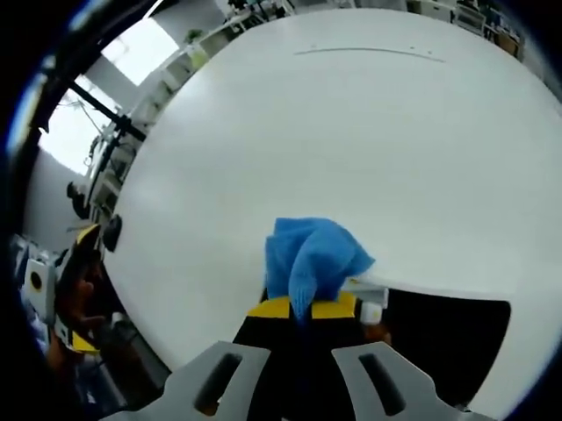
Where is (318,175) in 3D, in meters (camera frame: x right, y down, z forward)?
(0.024, -0.034, 0.161)

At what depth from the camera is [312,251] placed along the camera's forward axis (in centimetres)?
10.2

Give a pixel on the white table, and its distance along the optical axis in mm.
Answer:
(351, 132), 165 mm

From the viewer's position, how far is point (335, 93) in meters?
0.191

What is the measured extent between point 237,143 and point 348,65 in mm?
210

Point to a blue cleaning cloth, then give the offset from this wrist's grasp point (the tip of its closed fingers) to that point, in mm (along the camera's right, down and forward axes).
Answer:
(312, 254), offset (0, -33, -27)

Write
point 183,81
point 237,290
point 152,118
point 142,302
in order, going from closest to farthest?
1. point 237,290
2. point 142,302
3. point 152,118
4. point 183,81

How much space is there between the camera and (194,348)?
0.482 feet

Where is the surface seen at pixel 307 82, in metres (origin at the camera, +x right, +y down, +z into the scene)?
(0.024, -0.188, 0.216)

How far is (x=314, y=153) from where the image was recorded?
0.171 metres

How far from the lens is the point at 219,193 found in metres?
0.197

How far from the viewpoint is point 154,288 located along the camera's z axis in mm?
195

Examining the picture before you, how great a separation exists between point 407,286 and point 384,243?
0.125 feet

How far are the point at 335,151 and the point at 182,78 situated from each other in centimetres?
490.1

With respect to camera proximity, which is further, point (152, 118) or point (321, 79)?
point (152, 118)

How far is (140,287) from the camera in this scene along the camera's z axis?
0.691 ft

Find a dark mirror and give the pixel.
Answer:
[448, 342]

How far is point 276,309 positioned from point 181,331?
16.8cm

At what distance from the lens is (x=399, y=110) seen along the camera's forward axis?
154 millimetres

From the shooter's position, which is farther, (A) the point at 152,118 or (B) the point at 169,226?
(A) the point at 152,118
